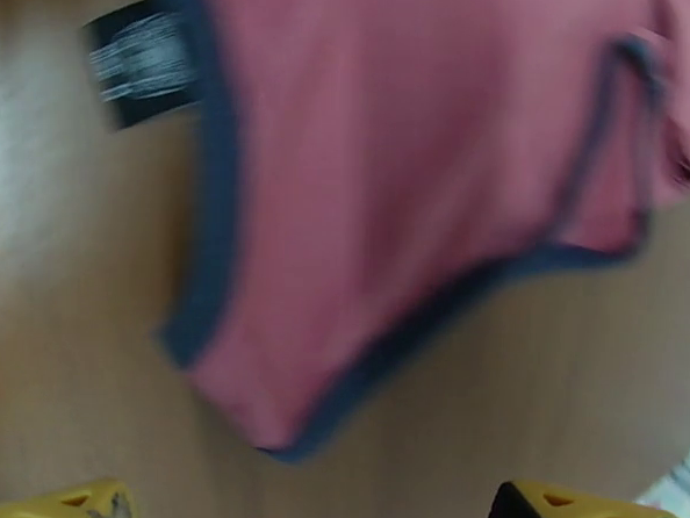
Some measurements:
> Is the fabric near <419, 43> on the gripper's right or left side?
right
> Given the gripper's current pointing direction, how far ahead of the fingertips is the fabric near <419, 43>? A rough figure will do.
12 centimetres
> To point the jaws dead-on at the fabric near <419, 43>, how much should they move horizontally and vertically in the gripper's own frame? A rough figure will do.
right: 3 centimetres and up: 8 centimetres
